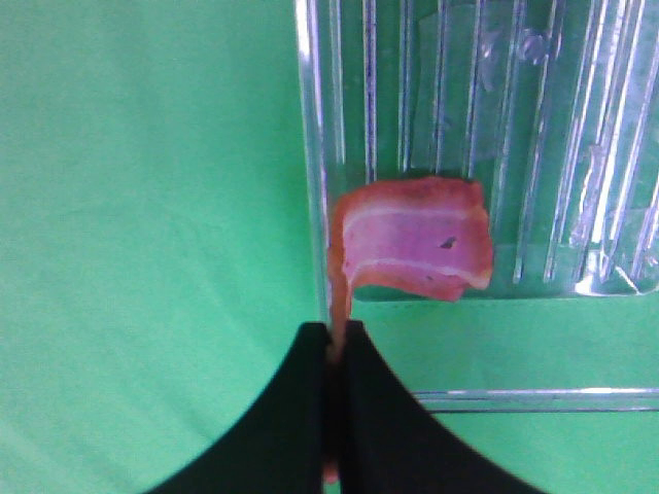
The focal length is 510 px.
The camera sees the spot at (452,234) at a depth of 7 inches.
The camera sees the spot at (211,136) at a depth of 7 inches.
The camera sees the spot at (72,275) at a depth of 8 inches.
The camera sees the spot at (89,56) at a depth of 6 inches.
The camera sees the spot at (577,165) at a depth of 7 inches.
